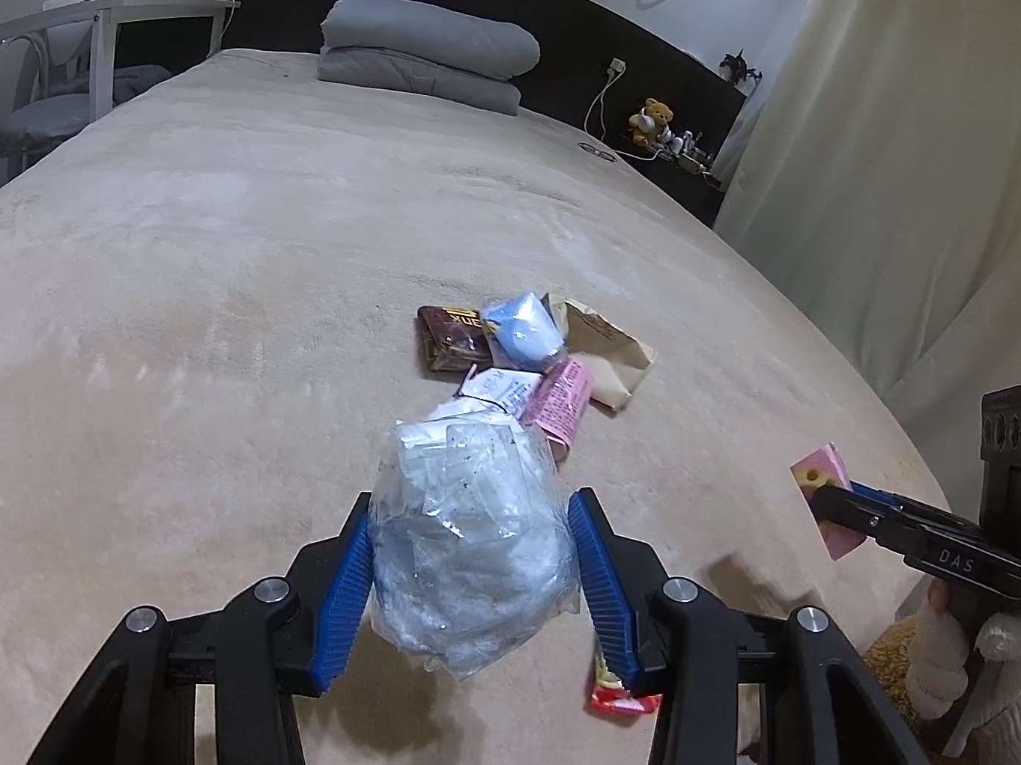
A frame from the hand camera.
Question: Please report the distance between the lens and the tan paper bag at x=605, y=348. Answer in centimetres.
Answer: 31.1 cm

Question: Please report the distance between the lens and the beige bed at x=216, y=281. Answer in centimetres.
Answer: 26.6 cm

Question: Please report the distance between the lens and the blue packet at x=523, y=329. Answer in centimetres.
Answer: 27.7 cm

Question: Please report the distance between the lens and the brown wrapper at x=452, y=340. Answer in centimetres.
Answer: 27.8 cm

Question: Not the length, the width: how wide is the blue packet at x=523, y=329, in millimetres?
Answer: 45 mm

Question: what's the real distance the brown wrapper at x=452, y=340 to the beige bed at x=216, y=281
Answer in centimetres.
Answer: 16.4 cm

